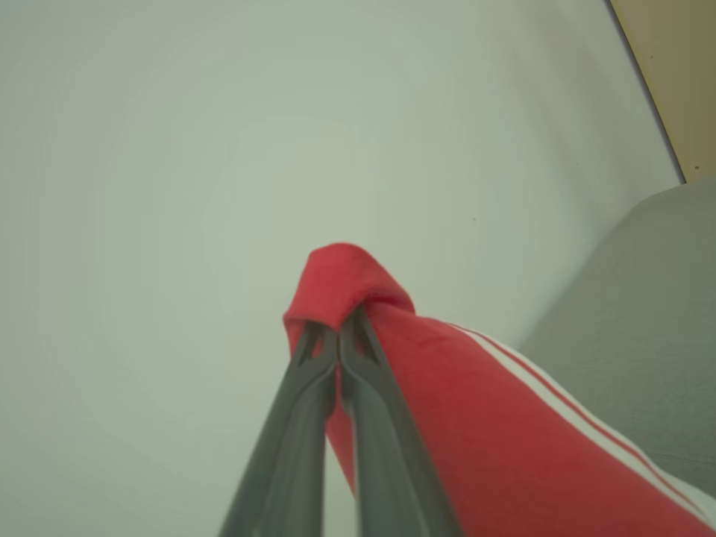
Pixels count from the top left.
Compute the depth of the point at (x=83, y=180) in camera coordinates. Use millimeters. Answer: Approximately 435 millimeters.
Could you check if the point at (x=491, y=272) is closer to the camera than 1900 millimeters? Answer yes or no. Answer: Yes.
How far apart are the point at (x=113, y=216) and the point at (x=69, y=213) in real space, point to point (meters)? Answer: Approximately 0.047 meters.
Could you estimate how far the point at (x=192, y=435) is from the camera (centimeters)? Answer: Approximately 45.6 centimeters.
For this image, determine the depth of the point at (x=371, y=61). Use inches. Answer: Approximately 27.6 inches.
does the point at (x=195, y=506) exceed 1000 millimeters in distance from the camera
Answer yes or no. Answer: No.
